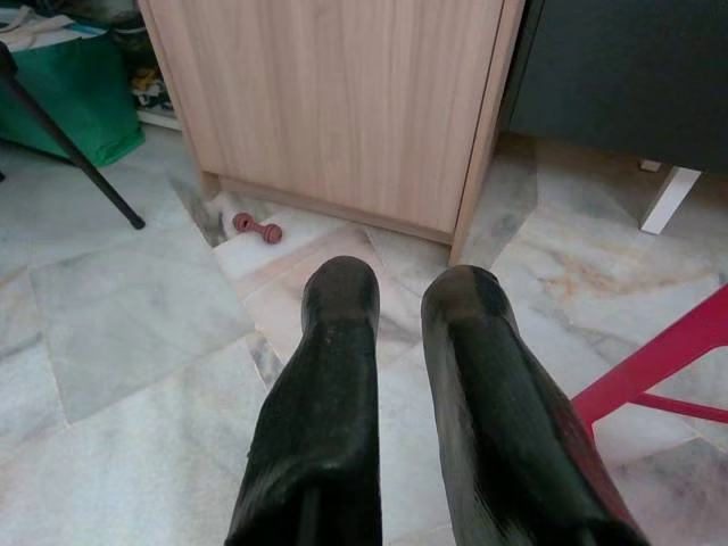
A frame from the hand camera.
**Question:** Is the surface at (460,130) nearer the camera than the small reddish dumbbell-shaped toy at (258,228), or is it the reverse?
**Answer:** the surface at (460,130)

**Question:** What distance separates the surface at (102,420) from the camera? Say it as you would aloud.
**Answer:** sixty-nine centimetres

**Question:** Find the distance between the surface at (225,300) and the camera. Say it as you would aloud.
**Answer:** eighty-four centimetres

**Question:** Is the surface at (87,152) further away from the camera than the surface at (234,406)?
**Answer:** yes

